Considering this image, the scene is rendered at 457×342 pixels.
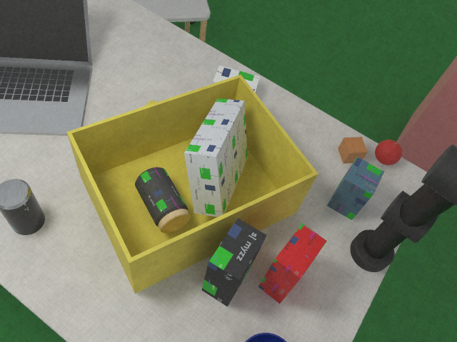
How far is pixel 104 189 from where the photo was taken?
3.086 ft

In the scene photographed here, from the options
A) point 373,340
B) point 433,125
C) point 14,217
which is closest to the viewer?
point 14,217

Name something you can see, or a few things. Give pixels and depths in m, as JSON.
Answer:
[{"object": "cube", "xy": [352, 149], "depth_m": 1.038}]

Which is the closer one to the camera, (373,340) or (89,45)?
(89,45)

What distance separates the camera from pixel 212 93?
3.108ft

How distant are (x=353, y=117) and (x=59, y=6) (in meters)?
1.66

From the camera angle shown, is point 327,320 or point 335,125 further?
point 335,125

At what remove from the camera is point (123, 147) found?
931mm

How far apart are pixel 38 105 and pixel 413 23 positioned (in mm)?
2622

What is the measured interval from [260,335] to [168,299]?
0.19m

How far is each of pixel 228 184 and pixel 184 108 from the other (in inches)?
8.06

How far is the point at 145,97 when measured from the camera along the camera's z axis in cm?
110.7

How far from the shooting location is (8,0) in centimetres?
102.4

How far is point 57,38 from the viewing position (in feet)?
3.55

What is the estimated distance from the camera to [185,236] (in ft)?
2.38

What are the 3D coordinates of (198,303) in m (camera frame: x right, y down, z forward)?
(-0.060, 0.265, 0.832)

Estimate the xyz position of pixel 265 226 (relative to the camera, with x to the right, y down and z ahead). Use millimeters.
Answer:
(82, 123, 929)

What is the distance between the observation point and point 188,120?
979mm
